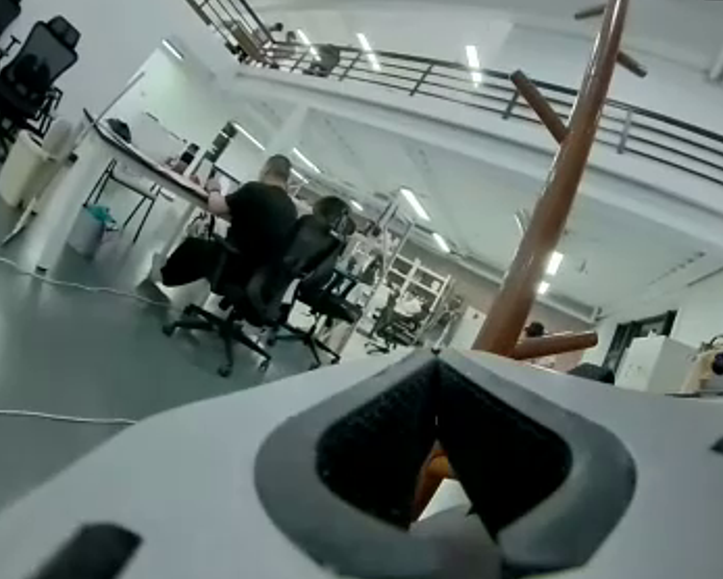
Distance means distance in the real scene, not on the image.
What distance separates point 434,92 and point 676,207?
125.54 inches

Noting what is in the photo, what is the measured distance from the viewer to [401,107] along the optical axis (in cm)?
319.2

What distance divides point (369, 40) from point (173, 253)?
21.862 ft

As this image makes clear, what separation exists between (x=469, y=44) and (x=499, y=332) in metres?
6.310

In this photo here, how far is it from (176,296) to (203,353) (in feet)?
2.540

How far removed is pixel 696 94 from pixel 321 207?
4350mm

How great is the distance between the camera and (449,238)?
5.891m

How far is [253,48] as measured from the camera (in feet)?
16.944

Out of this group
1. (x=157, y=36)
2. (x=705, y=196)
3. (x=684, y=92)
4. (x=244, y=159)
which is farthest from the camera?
(x=244, y=159)

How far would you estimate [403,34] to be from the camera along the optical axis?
197.66 inches

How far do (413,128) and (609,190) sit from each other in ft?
7.257

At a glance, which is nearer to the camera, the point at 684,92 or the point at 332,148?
the point at 684,92

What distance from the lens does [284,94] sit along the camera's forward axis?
4341mm

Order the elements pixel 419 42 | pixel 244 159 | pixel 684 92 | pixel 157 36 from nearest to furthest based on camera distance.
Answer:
pixel 684 92
pixel 157 36
pixel 419 42
pixel 244 159

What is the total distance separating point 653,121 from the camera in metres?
2.086

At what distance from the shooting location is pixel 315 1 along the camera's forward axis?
5036 mm

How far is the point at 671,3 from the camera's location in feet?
5.430

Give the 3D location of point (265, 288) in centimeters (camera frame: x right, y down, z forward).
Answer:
(-53.5, 0.5, 181.8)

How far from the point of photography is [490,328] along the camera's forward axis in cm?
24.7

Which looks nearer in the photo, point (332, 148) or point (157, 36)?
point (157, 36)

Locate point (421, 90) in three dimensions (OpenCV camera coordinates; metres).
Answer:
(0.736, -2.662, 3.615)

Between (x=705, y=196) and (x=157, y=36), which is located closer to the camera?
(x=705, y=196)

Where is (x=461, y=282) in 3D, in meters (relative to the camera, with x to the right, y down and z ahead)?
(2.058, -0.100, 6.417)
